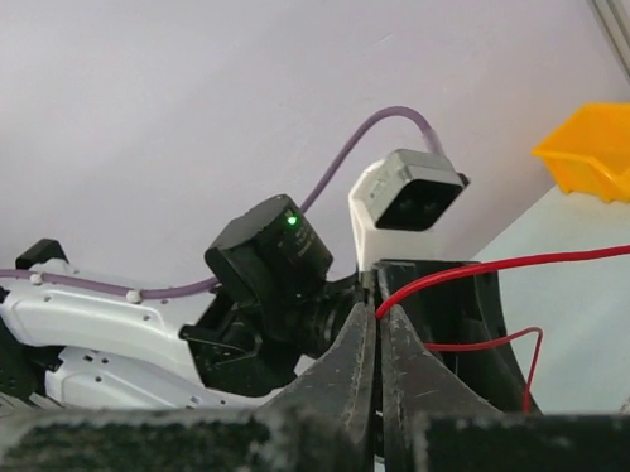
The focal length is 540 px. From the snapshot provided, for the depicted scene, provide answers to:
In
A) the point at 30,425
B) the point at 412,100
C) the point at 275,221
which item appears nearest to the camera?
the point at 30,425

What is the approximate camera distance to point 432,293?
0.955 feet

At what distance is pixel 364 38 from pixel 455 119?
184 millimetres

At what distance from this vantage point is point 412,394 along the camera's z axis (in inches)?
3.22

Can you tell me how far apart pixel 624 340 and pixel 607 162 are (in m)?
0.34

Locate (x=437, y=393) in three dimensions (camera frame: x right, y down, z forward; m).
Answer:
(0.019, 0.025, 0.082)

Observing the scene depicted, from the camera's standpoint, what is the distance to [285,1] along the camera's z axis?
0.75 meters

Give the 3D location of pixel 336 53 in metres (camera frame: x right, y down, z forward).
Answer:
(0.033, -0.257, 0.774)

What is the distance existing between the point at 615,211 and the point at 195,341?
55.2 cm

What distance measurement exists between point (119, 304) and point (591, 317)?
1.518 feet

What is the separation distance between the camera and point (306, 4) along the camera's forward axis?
75.3cm

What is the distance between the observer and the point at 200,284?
0.44 metres

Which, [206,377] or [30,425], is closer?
[30,425]

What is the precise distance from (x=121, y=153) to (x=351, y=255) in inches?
13.81

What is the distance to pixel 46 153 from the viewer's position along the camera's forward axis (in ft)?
2.42

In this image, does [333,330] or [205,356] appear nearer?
[333,330]

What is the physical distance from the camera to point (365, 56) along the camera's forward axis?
78.2 cm

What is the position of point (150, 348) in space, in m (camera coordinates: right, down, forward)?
(-0.124, 0.087, 0.432)

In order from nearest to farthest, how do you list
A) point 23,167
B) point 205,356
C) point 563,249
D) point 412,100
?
point 205,356, point 563,249, point 23,167, point 412,100

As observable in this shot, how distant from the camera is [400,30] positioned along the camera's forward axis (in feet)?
2.57

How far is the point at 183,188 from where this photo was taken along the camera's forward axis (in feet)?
2.55

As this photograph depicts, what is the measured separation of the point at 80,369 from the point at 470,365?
0.38 m
